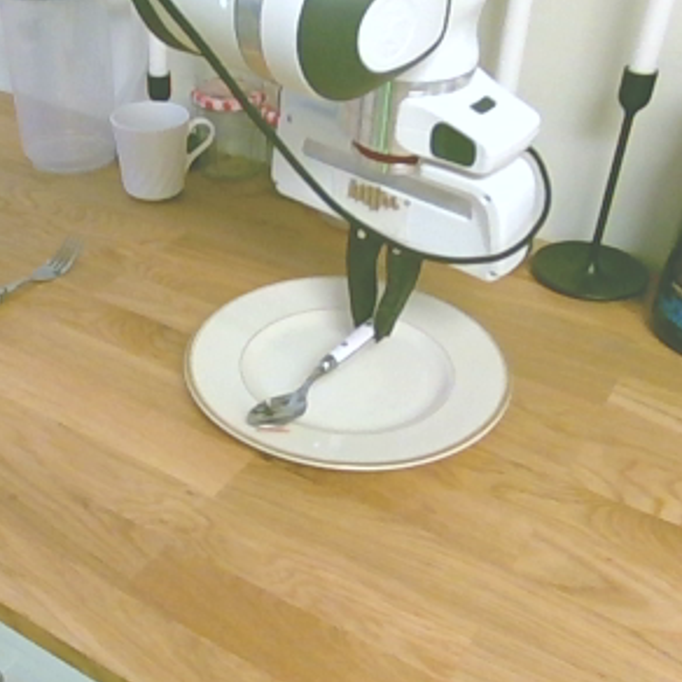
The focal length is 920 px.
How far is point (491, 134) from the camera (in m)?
0.555
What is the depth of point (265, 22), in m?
0.476
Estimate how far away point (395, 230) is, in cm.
64.0
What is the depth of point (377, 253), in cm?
68.2
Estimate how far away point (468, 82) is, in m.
0.568
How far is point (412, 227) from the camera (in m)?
0.629
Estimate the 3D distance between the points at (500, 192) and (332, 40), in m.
0.161
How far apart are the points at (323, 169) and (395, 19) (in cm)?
18.8
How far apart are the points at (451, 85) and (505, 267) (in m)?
0.120
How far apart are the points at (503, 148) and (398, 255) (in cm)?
12.6
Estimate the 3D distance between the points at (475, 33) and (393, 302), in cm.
19.9
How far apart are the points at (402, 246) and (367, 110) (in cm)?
11.2
